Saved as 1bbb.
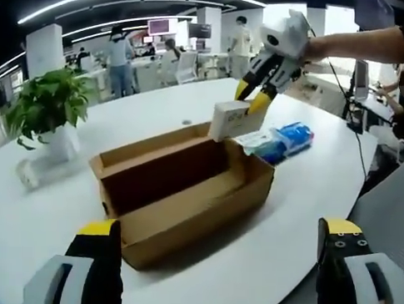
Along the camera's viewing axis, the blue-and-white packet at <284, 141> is 44.6 centimetres out.
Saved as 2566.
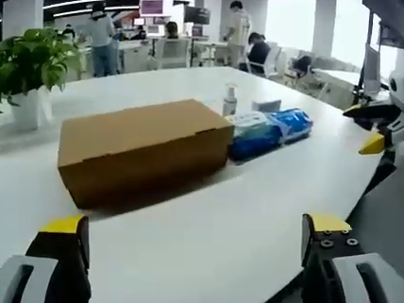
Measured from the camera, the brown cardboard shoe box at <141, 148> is 27.6 centimetres away.
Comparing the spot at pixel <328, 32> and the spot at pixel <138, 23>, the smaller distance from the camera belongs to the spot at pixel <328, 32>.
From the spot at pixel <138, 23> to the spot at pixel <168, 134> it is 648.0 centimetres.
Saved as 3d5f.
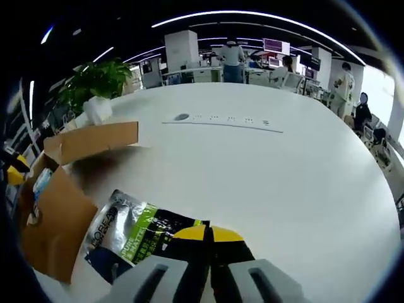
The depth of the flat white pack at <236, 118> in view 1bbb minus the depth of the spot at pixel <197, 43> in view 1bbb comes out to -316.5 centimetres.
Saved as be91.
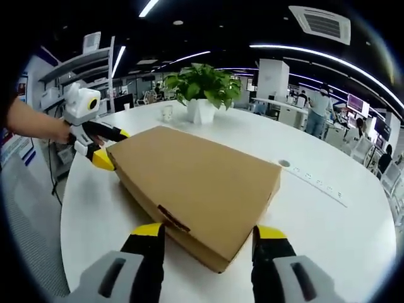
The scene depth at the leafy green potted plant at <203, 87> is 52.0 centimetres.
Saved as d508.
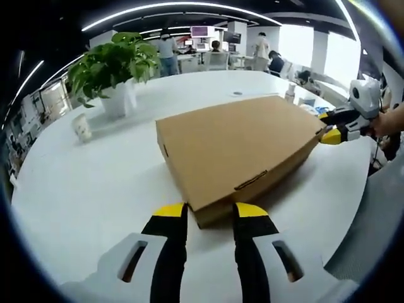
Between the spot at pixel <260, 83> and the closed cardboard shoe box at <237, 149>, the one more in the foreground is the closed cardboard shoe box at <237, 149>.
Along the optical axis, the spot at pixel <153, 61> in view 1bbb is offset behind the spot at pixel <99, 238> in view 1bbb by 275.4 centimetres.
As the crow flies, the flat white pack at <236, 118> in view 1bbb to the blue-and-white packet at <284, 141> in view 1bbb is 22.7 centimetres.
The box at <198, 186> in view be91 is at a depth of 13.3 centimetres.
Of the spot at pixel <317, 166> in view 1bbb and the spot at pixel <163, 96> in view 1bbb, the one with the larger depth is the spot at pixel <163, 96> in view 1bbb.
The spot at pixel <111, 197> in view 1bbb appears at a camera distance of 31.0 centimetres.
